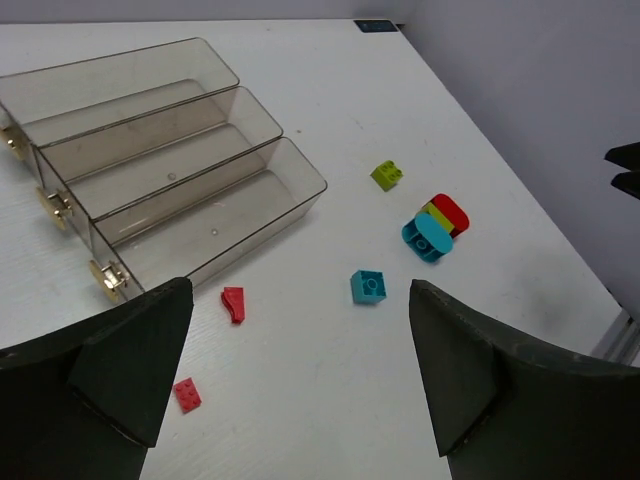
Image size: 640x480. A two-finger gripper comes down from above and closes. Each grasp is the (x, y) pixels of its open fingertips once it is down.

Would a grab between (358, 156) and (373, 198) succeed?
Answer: No

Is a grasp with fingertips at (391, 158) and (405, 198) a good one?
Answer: No

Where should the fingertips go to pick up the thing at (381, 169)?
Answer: [[372, 191], [398, 166]]

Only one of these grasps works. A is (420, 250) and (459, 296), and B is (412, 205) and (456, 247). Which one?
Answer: B

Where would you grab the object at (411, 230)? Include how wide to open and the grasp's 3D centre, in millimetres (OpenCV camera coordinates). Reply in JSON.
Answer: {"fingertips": [[415, 206], [439, 264]], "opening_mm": 90, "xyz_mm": [156, -12, 536]}

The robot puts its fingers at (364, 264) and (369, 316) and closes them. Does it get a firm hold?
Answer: Yes

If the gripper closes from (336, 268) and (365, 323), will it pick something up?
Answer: No

